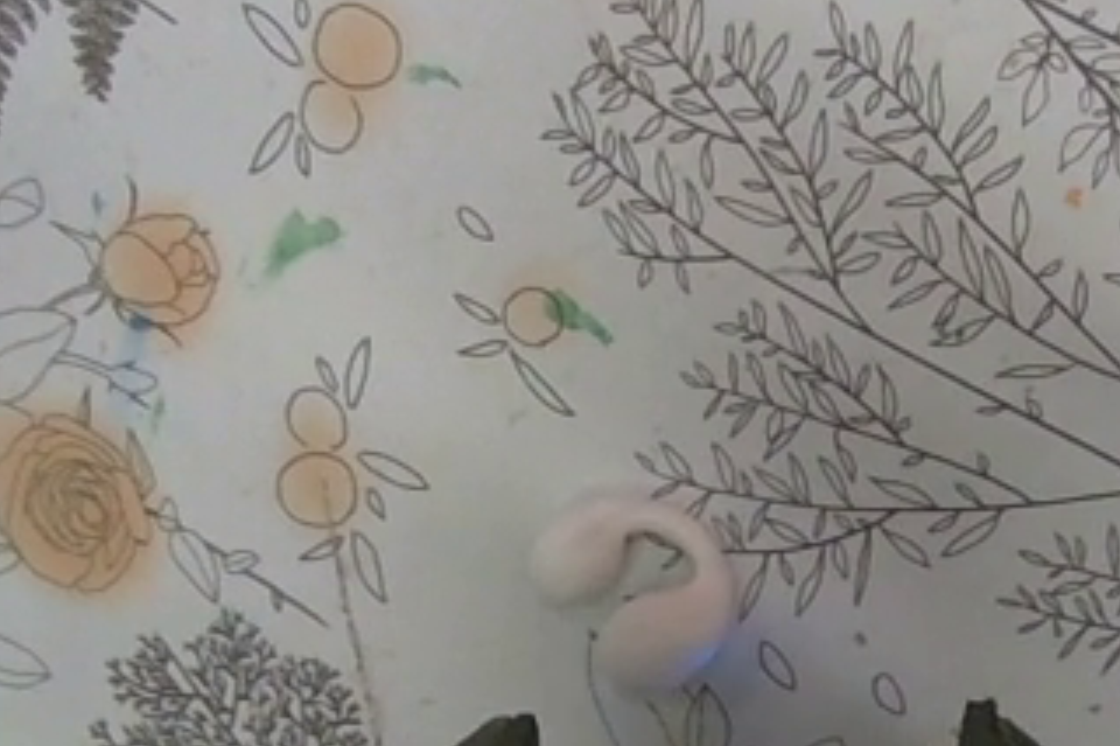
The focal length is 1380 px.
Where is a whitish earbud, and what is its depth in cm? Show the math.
Pixel: (663, 635)
Edges: (578, 501), (703, 665)
Span in pixels = sqrt((703 - 578)^2 + (665 - 501)^2) = 206 px
Physical span: about 2.8 cm
Distance = focal length * physical span / span in pixels = 1380 * 2.8 / 206 = 18.8 cm
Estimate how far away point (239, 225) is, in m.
0.192
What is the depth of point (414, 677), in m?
0.200
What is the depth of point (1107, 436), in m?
0.170
